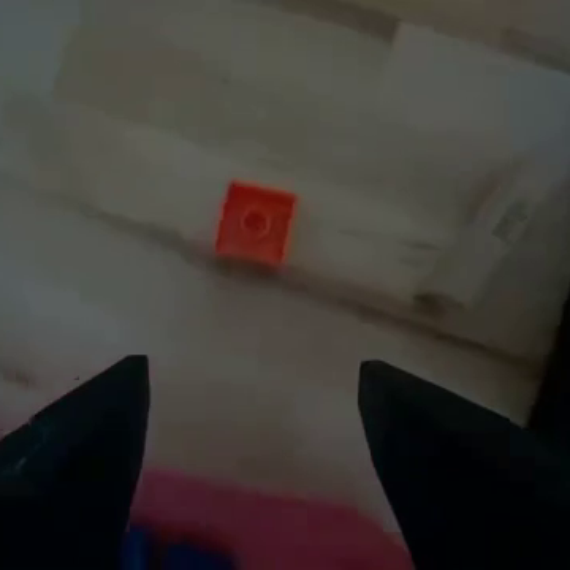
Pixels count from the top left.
**How wide does the hand have to open to take the small orange block? Use centimetres. Number only.**
3.2

**Find the depth of the small orange block. Use centimetres. Number only.**
22.8

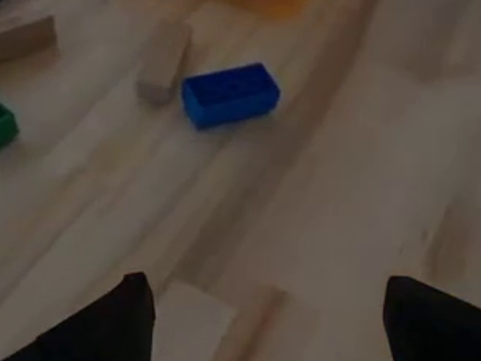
**How wide does the hand have to open to take the blue block? Use centimetres. Number only.**
3.8

**Find the depth of the blue block. Use centimetres. Number only.**
36.2

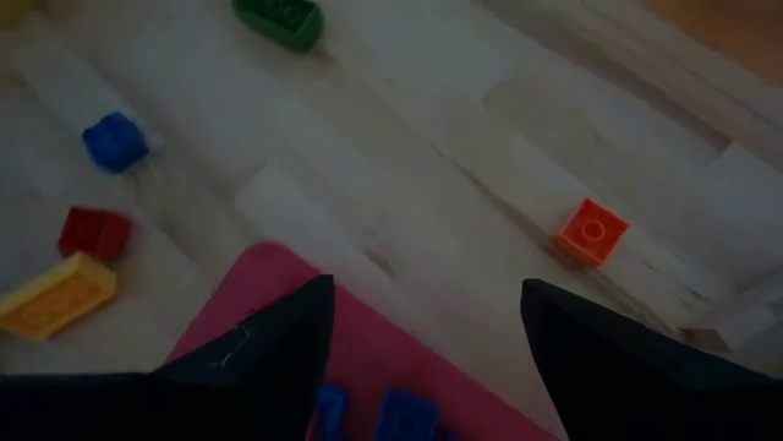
**Find the depth of the pink tray. Use centimetres. Number only.**
21.3

